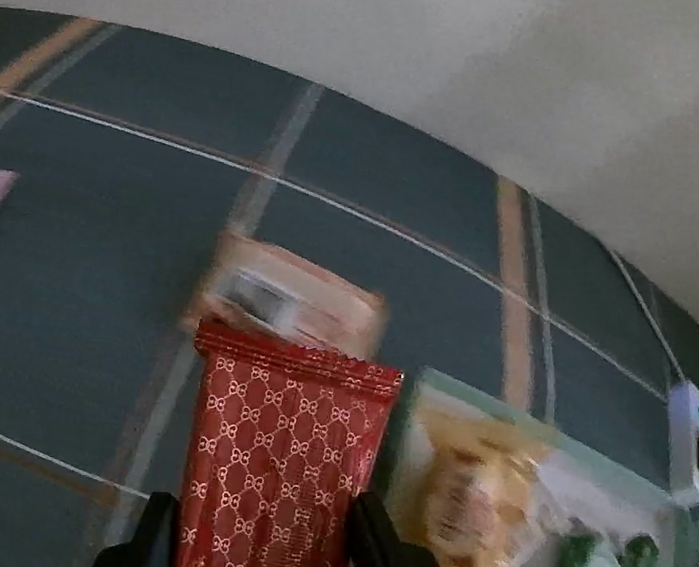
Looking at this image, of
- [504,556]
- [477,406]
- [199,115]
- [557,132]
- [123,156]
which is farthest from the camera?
[557,132]

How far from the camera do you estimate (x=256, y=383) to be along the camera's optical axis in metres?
0.118

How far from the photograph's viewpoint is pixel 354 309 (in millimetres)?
246

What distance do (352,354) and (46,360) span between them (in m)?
0.152

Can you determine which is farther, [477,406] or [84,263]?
[477,406]

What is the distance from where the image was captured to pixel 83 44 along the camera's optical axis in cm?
35.6

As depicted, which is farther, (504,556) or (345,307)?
(345,307)

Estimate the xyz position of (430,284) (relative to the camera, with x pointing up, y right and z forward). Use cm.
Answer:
(0.1, 5.6, 33.6)

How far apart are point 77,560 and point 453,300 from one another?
0.918 ft

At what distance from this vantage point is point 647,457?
14.05 inches

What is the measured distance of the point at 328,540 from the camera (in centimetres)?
10.3

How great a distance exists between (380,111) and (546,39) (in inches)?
6.99

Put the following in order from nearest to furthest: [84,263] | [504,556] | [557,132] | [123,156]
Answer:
1. [504,556]
2. [84,263]
3. [123,156]
4. [557,132]

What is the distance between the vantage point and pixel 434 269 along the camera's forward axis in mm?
347

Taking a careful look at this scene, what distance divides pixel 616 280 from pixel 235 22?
460 mm

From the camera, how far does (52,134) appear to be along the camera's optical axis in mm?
282

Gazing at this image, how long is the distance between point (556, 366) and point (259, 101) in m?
0.316

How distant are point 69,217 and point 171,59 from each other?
0.682 ft

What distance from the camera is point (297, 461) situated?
111 millimetres

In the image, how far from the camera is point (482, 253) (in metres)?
0.386

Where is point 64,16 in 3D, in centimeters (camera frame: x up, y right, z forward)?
(29.2, -26.4, 37.9)

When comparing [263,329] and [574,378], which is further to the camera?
[574,378]

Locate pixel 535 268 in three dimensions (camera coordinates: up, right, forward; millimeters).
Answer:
(19, 165, 411)
